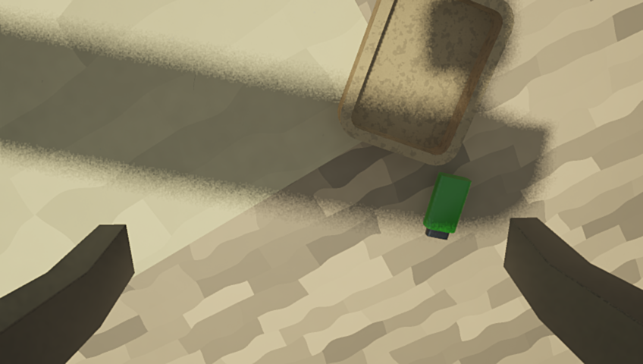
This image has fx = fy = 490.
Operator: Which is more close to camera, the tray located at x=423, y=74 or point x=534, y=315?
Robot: Should be the tray located at x=423, y=74.
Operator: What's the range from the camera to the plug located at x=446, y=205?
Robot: About 32.1 cm.
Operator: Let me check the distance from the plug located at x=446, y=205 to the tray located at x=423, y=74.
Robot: My estimate is 8.5 cm.
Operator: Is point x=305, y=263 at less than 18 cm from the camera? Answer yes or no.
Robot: No.
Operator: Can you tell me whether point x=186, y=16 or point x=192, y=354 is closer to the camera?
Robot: Point x=186, y=16 is the nearer one.
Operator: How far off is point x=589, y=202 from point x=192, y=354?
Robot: They're about 30.1 cm apart.
